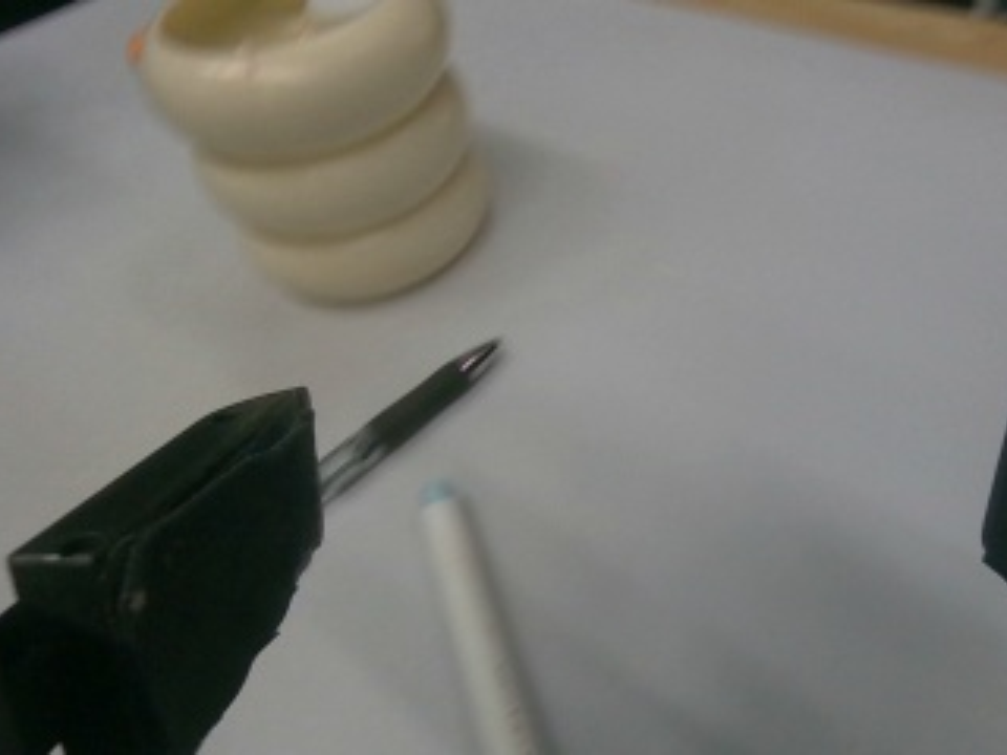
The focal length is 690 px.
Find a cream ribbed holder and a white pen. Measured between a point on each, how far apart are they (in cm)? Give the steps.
Cream ribbed holder: pixel (309, 99), depth ≈ 20.3 cm
White pen: pixel (495, 693), depth ≈ 16.6 cm
Offset across the image ≈ 17.1 cm
Depth offset = 20.3 - 16.6 = 3.7 cm
Total distance = √(offset across the image² + depth offset²) = √(17.1² + 3.7²) = 17.5 cm
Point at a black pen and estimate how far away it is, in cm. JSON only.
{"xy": [445, 385], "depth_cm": 23.2}
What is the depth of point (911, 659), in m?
0.172
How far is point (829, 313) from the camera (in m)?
0.245
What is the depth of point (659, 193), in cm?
29.7
